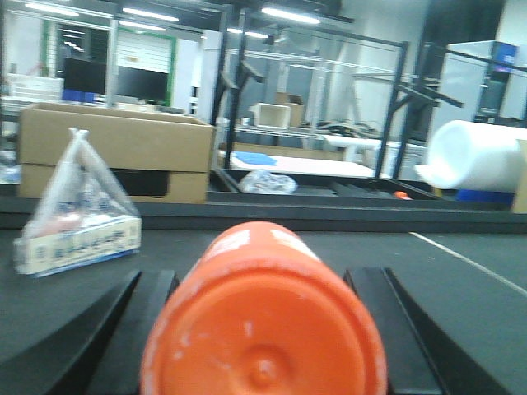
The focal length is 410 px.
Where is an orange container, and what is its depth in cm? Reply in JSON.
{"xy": [264, 321], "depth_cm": 8.2}
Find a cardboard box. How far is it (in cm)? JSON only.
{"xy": [115, 153], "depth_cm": 97.1}
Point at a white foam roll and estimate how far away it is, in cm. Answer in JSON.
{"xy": [473, 156], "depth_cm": 179.5}
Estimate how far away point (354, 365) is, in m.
0.08
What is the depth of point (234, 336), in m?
0.08
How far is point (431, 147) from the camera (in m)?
1.90
